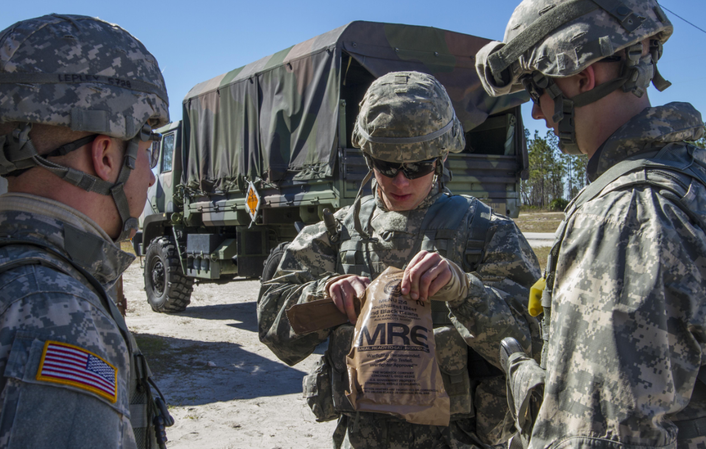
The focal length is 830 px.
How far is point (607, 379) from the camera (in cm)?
126.7
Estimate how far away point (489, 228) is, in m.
1.86
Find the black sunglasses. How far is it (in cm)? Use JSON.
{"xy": [404, 168], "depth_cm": 191.5}
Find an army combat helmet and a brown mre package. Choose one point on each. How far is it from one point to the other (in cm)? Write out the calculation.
Army combat helmet: at (405, 127), depth ≈ 187.3 cm
Brown mre package: at (396, 357), depth ≈ 162.3 cm
Difference across the image ≈ 48.3 cm
Depth difference = 187.3 - 162.3 = 25.0 cm
Distance = √(difference across the image² + depth difference²) = √(48.3² + 25.0²) = 54.4 cm
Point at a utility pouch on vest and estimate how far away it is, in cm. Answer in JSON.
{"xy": [339, 365], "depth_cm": 184.9}
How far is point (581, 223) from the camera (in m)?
1.34
